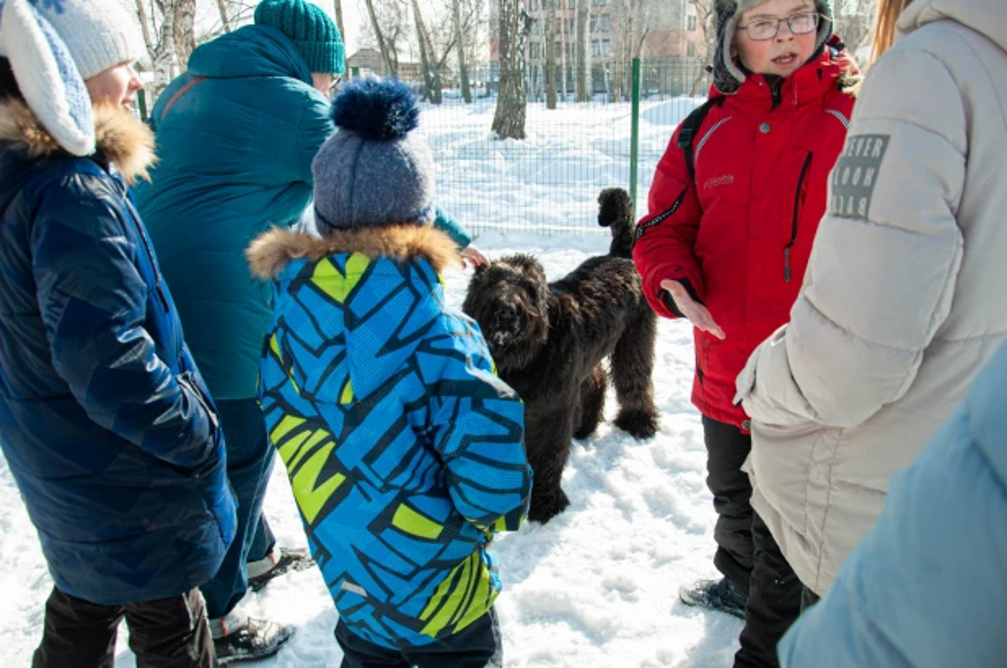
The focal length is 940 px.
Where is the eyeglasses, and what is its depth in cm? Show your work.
Pixel: (774, 26)
Edge pixels: (738, 28), (817, 20)
Size in the image = √((817 − 738)² + (28 − 20)²) = 79 px
Physical size ≈ 14.7 cm
Distance = focal length × physical size ÷ size in the image = 940 × 14.7 ÷ 79 = 174.9 cm
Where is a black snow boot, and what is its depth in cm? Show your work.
Pixel: (251, 642)
Edge pixels: (217, 652), (295, 629)
Size in the image = √((295 − 217)² + (652 − 629)²) = 81 px
Physical size ≈ 18.2 cm
Distance = focal length × physical size ÷ size in the image = 940 × 18.2 ÷ 81 = 211.2 cm
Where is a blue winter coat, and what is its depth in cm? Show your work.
Pixel: (390, 429)
Edge pixels: (341, 233), (442, 634)
Size in the image = √((442 − 341)² + (634 − 233)²) = 414 px
Physical size ≈ 64.0 cm
Distance = focal length × physical size ÷ size in the image = 940 × 64.0 ÷ 414 = 145.3 cm
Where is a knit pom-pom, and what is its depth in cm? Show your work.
Pixel: (377, 108)
Edge pixels: (333, 105), (417, 113)
Size in the image = √((417 − 333)² + (113 − 105)²) = 84 px
Physical size ≈ 13.1 cm
Distance = focal length × physical size ÷ size in the image = 940 × 13.1 ÷ 84 = 146.6 cm
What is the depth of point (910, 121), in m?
1.14
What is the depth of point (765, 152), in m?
1.76
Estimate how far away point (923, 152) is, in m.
1.13
